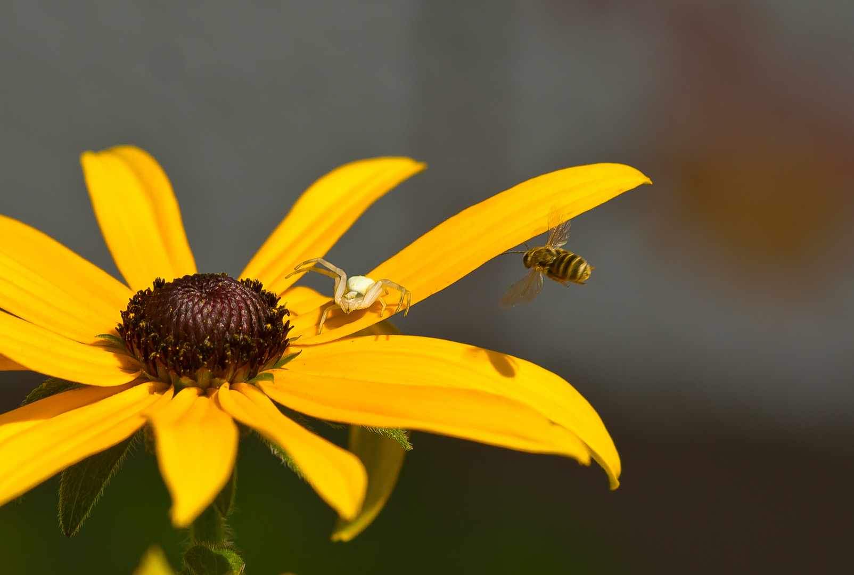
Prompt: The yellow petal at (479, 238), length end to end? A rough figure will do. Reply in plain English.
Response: Measured end to end, the yellow petal at (479, 238) is approximately 4 cm.

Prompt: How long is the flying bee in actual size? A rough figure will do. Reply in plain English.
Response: Measured end to end, the flying bee is approximately 1 cm.

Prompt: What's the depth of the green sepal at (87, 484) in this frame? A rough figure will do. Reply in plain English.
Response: The scene depth at the green sepal at (87, 484) is 10 cm.

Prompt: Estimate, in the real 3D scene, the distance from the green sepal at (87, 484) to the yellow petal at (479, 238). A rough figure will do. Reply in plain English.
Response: In the real scene, the green sepal at (87, 484) and the yellow petal at (479, 238) are separated by 4 cm, point to point.

